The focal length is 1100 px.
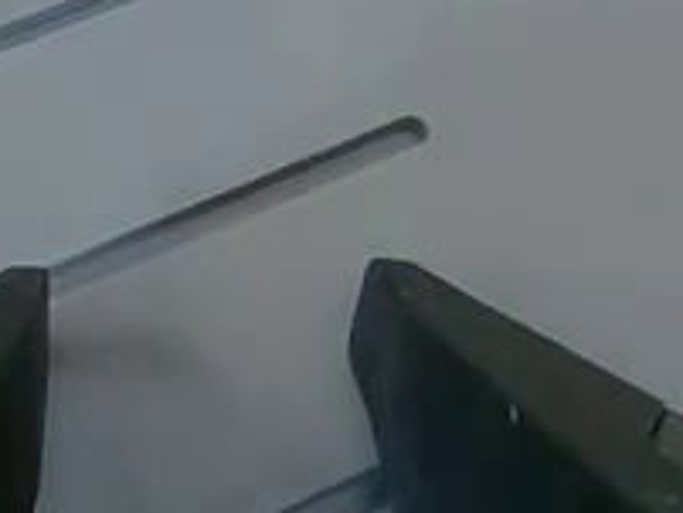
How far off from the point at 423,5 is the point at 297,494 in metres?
0.06

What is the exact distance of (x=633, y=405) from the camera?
0.271 ft

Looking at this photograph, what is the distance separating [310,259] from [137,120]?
2.5cm

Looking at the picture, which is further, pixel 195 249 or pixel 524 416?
pixel 195 249

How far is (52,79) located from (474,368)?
0.06 metres

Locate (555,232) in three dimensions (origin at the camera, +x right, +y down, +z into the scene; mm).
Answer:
(22, -3, 124)

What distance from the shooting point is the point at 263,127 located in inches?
4.90

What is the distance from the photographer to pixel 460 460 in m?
0.09

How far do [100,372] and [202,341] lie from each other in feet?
0.04

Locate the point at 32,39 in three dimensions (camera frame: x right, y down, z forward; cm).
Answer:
(-3.7, -2.6, 12.6)

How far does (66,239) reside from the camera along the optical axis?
0.379 feet

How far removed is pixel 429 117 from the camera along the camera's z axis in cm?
12.8

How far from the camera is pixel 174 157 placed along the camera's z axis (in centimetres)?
12.1

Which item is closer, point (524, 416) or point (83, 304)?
point (524, 416)

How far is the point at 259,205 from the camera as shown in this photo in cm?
12.0

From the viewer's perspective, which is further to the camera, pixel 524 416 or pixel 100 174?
pixel 100 174

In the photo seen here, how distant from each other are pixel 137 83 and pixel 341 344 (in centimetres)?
3.8

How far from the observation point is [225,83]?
12.6 centimetres

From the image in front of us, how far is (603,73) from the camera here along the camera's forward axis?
0.13 meters

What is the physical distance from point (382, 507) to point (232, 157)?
0.04 meters

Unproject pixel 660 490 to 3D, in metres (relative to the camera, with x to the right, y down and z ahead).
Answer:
(0.018, 0.013, 0.071)
